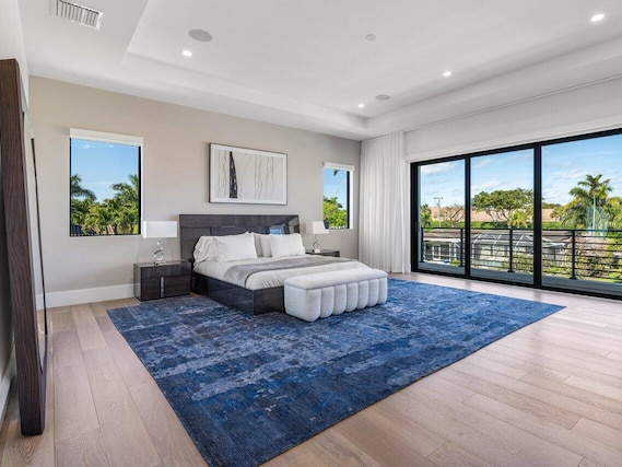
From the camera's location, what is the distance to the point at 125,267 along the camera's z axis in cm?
503

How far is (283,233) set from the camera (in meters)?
6.45

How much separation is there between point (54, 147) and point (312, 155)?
3.99 metres

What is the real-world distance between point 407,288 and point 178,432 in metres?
4.19

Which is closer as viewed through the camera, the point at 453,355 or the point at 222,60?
the point at 453,355

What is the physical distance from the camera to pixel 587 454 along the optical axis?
1.62 metres

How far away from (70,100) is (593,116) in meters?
6.61

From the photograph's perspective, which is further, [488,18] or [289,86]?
[289,86]

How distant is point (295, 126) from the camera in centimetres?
657

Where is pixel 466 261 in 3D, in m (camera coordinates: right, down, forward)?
(2.74, 0.50, 6.31)

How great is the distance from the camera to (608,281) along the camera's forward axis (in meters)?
4.98

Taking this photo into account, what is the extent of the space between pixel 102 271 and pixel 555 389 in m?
5.04

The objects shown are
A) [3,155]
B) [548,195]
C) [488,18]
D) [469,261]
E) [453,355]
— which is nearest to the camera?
[3,155]

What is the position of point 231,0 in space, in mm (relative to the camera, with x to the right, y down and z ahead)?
(-697, -2041, 3207)

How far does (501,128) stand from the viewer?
551 centimetres

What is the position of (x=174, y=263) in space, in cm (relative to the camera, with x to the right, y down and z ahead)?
(-188, 41, 508)

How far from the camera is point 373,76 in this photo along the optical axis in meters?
4.81

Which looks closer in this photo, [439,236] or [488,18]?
[488,18]

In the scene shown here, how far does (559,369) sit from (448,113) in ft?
14.4

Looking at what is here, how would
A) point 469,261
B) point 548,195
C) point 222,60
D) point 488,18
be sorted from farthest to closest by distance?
1. point 469,261
2. point 548,195
3. point 222,60
4. point 488,18

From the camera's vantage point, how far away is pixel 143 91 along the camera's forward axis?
4.85 metres

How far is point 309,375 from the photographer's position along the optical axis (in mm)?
2466

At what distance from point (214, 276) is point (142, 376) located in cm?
225
